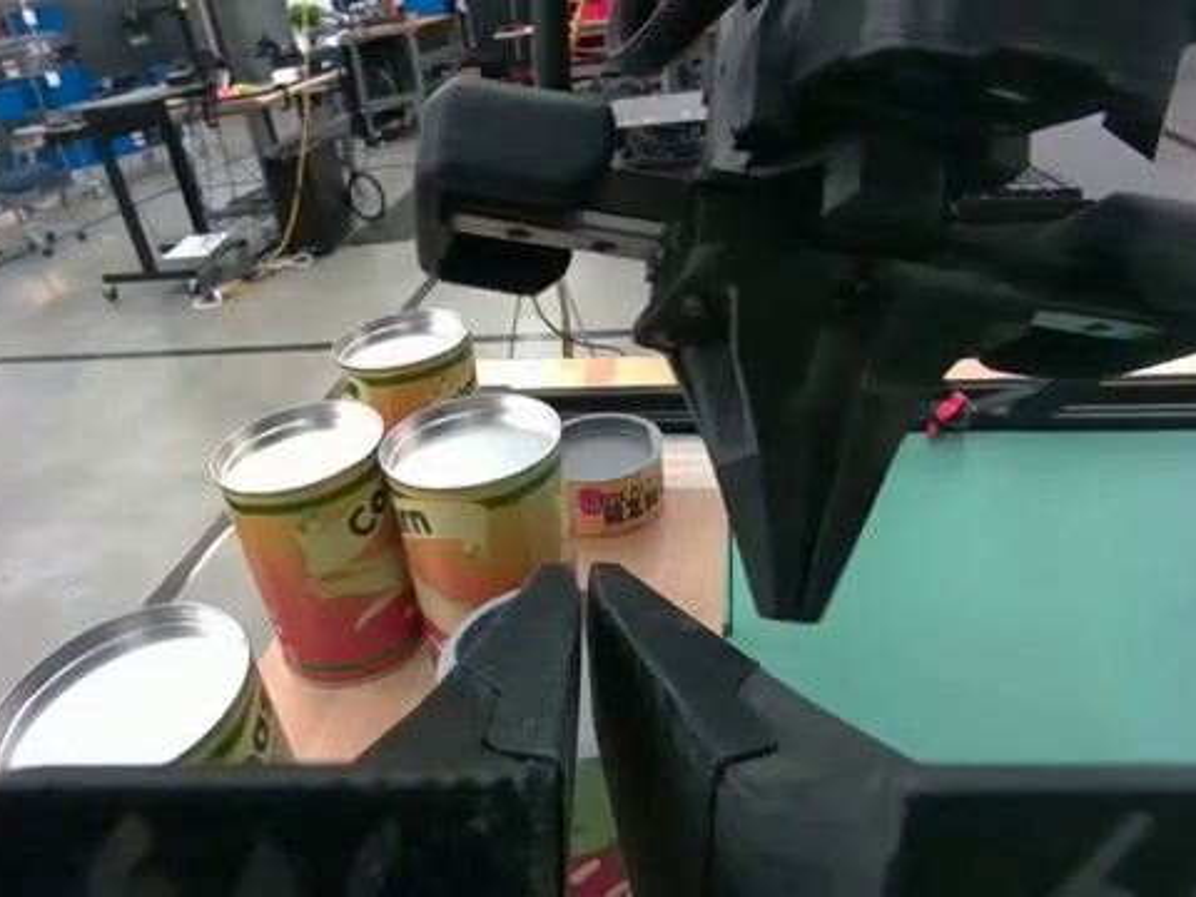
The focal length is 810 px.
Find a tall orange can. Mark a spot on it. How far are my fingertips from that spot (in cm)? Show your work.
Where the fingertips would meet: pixel (583, 597), depth ≈ 11.0 cm
Tall orange can: pixel (297, 477), depth ≈ 29.6 cm
Ahead = object depth − fingertip depth = 29.6 − 11.0 = 18.6 cm
Right of the fingertips ≈ -8.7 cm
Down from the fingertips ≈ -1.1 cm
Total distance = √(ahead² + right² + down²) = √(18.6² + (-8.7)² + (-1.1)²) = 20.6 cm
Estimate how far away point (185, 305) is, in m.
4.01
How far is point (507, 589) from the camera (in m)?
0.29
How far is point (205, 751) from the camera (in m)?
0.19
